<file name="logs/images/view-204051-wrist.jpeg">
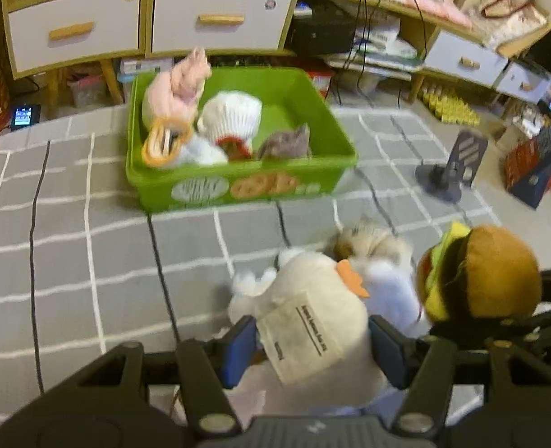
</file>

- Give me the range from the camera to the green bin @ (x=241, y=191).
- 0.369 m.
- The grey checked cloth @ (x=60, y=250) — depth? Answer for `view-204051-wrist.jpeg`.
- 0.298 m.
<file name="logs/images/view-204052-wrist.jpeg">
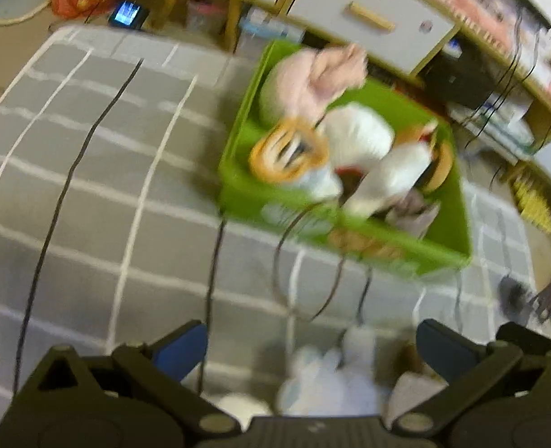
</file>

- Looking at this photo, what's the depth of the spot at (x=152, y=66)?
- 0.336 m.
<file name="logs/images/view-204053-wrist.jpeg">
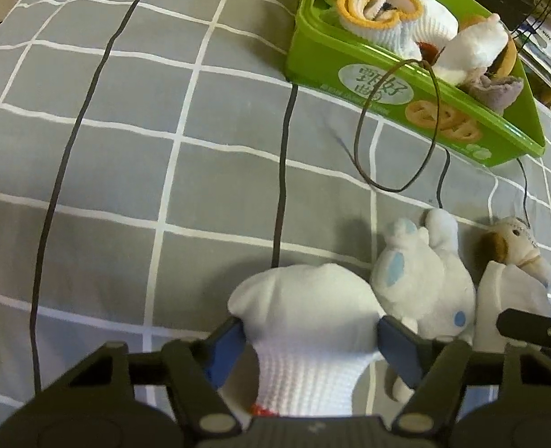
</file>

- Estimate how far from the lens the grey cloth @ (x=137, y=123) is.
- 0.195 m.
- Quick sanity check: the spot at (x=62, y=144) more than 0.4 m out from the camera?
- Nope.
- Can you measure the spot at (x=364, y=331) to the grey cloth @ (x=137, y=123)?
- 0.178 m.
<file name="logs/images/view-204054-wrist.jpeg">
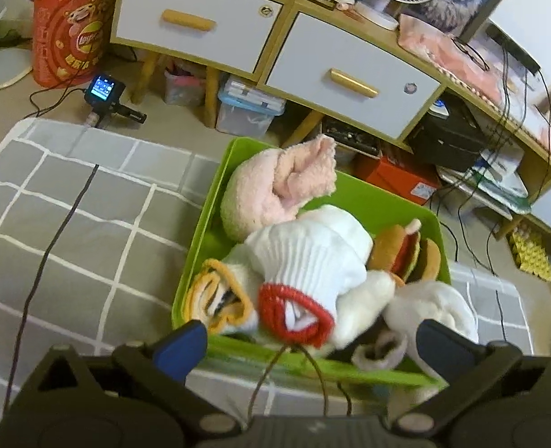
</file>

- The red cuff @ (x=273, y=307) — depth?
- 0.203 m.
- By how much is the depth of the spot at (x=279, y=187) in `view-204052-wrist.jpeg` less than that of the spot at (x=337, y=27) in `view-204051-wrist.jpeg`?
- 0.605 m.
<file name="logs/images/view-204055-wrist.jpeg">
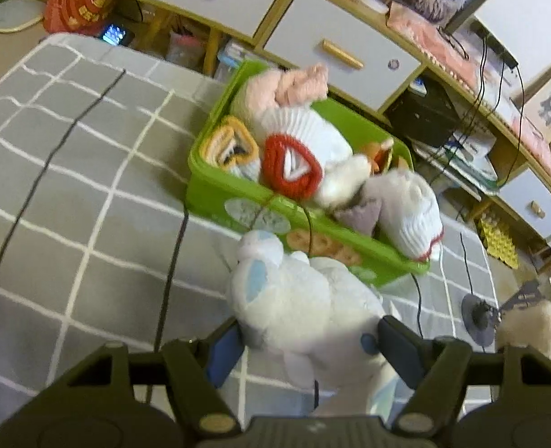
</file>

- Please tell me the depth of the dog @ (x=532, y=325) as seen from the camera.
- 0.166 m.
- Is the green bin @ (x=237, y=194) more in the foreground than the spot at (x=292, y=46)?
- Yep.
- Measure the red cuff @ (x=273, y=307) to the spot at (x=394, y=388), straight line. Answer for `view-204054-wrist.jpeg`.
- 0.142 m.
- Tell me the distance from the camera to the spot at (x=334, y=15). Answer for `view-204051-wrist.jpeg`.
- 0.857 m.
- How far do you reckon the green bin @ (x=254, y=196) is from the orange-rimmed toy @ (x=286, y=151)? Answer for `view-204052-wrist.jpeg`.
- 0.041 m.
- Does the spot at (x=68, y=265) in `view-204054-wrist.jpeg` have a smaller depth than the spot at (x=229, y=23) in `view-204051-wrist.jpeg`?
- Yep.
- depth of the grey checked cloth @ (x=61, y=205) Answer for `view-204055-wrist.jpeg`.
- 0.236 m.
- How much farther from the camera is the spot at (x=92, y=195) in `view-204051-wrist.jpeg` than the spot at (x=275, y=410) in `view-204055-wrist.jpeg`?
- 0.114 m.
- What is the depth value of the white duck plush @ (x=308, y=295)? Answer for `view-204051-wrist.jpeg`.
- 0.142 m.
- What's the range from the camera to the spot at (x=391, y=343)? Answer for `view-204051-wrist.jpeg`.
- 0.112 m.
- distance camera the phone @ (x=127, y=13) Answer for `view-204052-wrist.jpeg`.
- 0.624 m.
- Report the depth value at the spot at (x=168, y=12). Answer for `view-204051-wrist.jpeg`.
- 0.710 m.
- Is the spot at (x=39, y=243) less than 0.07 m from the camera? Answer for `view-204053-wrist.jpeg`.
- Nope.
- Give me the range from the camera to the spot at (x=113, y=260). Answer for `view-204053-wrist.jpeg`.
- 0.171 m.
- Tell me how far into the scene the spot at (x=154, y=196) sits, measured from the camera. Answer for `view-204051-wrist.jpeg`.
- 0.332 m.
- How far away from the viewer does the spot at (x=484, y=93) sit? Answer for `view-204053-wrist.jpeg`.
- 0.202 m.
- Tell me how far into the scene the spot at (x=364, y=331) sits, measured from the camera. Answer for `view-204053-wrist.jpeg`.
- 0.133 m.
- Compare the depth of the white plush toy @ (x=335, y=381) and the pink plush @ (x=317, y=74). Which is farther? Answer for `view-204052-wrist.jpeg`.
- The pink plush.
